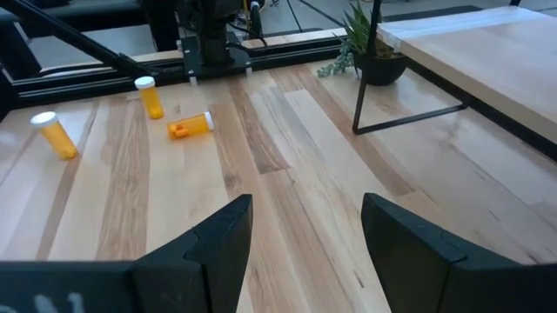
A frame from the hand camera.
### What's the left/right, up/down, in/out move that gets the jaws onto the small orange medicine bottle at pixel (144, 83)? [metres] Number only. Count right and up and forward as positive.
(-0.215, 0.014, 0.330)

### fingertips to the white cap at pixel (43, 120), forward component along the approach axis only? [metres] Number only.
0.241

### Does reaching the white cap at pixel (43, 120) mean moving the hand left or right?
left

